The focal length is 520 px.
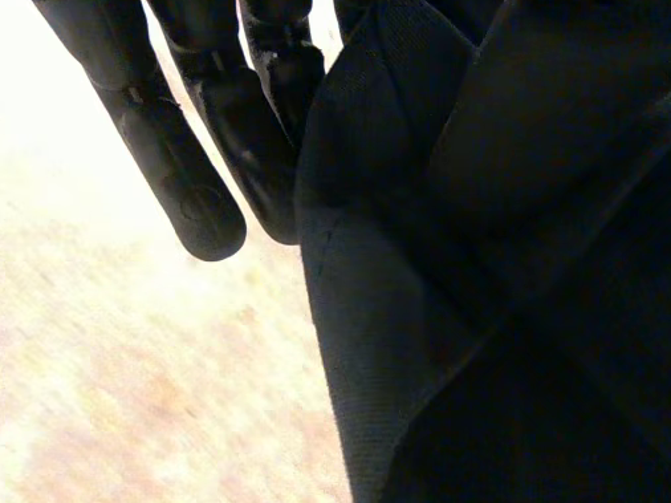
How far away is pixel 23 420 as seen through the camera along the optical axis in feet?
1.694

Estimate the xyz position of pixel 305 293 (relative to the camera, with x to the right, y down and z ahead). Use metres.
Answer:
(-0.032, 0.046, 0.570)

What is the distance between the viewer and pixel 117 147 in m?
0.594

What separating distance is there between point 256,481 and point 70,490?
0.177 m

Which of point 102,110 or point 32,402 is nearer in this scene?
point 32,402

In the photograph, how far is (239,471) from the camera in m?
0.520

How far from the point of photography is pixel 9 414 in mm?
516

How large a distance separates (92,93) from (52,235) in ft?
0.574

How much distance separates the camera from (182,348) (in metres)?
0.545

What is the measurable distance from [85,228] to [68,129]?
123 millimetres

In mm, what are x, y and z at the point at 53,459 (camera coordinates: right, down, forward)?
(-273, 202, 510)

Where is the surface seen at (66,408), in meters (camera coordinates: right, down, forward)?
(-0.267, 0.156, 0.522)

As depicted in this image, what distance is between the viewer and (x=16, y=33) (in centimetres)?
61.9

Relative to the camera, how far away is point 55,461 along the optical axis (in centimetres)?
51.0

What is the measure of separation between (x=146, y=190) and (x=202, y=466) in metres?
0.299

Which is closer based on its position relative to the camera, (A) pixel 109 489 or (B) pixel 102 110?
(A) pixel 109 489

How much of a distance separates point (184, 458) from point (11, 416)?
175mm

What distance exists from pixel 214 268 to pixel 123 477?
22.2cm

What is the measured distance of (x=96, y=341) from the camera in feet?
1.772

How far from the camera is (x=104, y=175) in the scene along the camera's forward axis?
1.919ft
